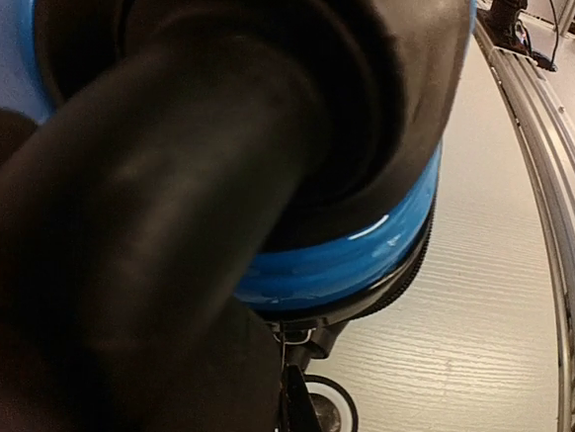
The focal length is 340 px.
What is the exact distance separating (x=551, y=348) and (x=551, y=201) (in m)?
0.171

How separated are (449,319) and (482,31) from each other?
23.44 inches

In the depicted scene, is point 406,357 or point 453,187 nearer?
point 406,357

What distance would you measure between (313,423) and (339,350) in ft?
0.546

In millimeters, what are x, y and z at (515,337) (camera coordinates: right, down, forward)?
(185, 99, 219)

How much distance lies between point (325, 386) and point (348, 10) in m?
0.218

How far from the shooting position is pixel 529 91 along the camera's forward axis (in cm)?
40.3

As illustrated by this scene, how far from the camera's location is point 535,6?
62.8cm

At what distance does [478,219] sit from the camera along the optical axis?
284mm

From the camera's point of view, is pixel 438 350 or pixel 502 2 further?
pixel 502 2

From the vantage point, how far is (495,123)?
14.50 inches

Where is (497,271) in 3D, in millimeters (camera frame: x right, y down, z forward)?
(184, 49, 253)

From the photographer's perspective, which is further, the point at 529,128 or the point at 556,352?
the point at 529,128

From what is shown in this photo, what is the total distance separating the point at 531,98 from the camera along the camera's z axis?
1.293ft

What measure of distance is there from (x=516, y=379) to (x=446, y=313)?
83 mm

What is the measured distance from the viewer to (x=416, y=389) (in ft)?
0.664

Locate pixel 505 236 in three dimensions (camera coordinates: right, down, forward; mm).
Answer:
(206, 21, 273)

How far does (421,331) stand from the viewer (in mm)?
227

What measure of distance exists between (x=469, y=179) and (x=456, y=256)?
3.83 inches

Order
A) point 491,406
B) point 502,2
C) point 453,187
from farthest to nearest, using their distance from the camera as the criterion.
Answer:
1. point 502,2
2. point 453,187
3. point 491,406

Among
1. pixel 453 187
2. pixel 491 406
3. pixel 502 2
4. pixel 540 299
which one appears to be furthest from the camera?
pixel 502 2

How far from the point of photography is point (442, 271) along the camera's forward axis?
25.5 cm

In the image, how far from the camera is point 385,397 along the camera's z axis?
201 mm
